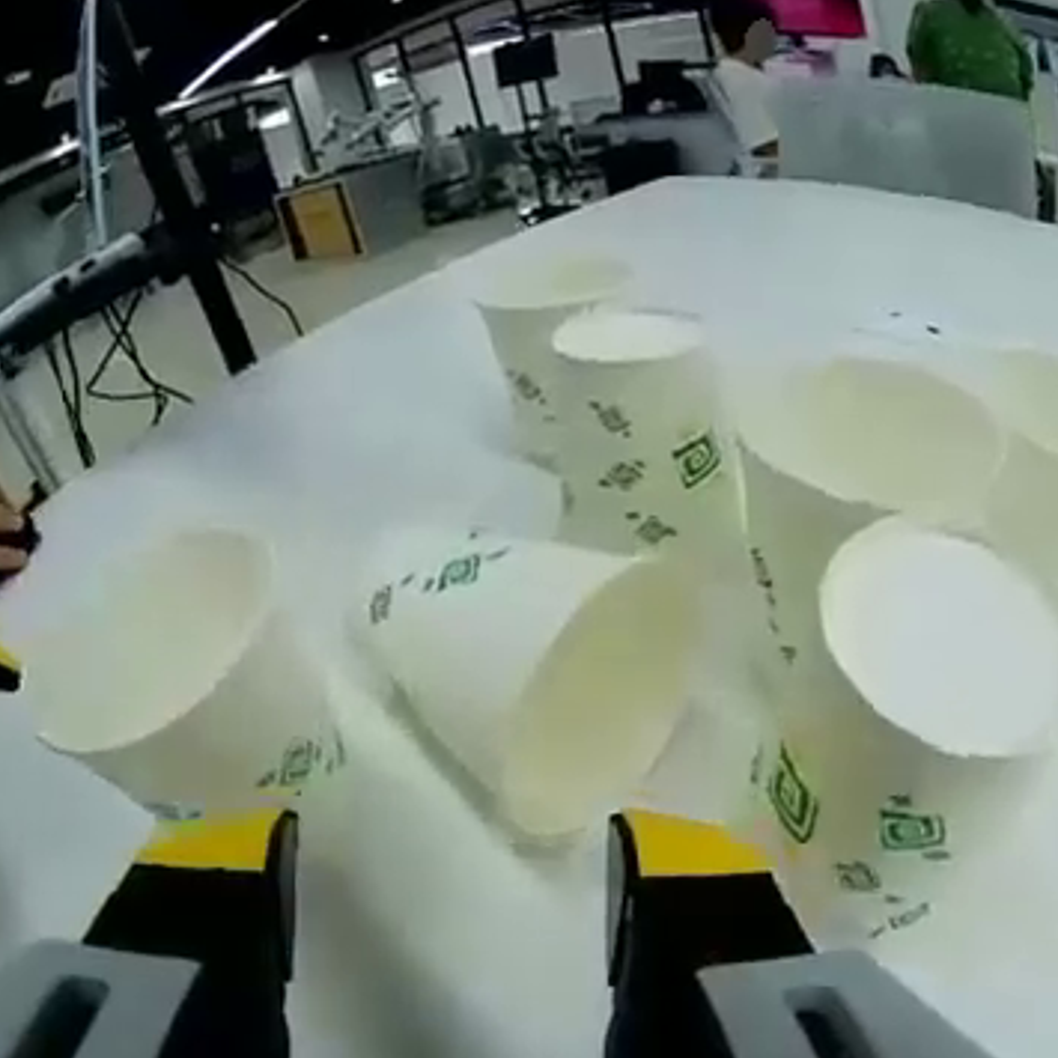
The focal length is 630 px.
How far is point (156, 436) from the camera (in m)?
0.479
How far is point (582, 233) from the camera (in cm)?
69.0
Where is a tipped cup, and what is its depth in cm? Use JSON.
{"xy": [529, 672], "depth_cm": 12.4}
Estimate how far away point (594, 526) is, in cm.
22.2
